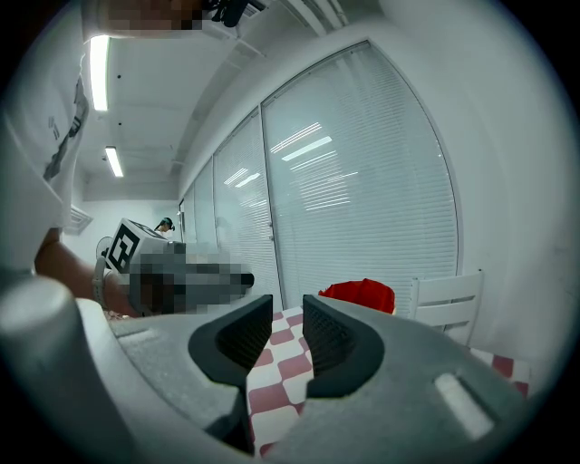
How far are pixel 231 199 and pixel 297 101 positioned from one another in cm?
115.0

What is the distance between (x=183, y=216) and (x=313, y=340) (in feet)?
13.62

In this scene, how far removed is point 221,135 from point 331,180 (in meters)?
1.71

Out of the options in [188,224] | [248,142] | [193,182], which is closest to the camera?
[248,142]

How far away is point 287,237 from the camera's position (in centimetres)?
99.1

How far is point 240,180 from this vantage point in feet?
4.34

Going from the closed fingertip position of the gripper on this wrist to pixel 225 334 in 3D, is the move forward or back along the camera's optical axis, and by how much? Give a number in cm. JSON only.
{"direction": "back", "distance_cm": 5.6}

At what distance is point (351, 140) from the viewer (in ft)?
2.13

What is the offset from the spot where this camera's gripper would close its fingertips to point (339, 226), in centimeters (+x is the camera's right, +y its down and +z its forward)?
(29.3, -7.3, 63.9)

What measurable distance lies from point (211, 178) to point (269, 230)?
1416mm

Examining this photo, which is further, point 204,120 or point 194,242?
point 194,242

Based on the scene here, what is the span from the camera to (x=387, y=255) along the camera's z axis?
590 millimetres

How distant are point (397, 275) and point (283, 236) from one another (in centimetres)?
76.1

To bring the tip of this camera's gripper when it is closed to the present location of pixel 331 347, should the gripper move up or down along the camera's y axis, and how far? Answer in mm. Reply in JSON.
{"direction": "down", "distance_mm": 18}

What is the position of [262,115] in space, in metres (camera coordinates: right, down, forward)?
(-0.247, -1.079, 1.065)

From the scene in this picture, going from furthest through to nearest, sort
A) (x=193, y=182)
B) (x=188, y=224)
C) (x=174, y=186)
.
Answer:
(x=174, y=186) > (x=188, y=224) > (x=193, y=182)

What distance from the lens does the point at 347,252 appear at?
72.5 centimetres

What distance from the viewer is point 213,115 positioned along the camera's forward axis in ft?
5.53

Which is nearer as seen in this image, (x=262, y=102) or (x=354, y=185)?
(x=354, y=185)

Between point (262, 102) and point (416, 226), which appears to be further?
point (262, 102)

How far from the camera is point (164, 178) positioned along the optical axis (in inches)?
113.66

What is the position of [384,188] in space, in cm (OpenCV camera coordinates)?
(47.1, -19.9, 57.7)

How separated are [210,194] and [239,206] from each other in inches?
33.27

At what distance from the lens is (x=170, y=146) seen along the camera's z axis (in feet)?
6.94

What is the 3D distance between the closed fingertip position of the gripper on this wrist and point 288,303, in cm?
107.5

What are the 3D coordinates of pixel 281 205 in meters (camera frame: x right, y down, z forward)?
(-0.053, -0.181, 1.006)

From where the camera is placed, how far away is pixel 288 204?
3.156 ft
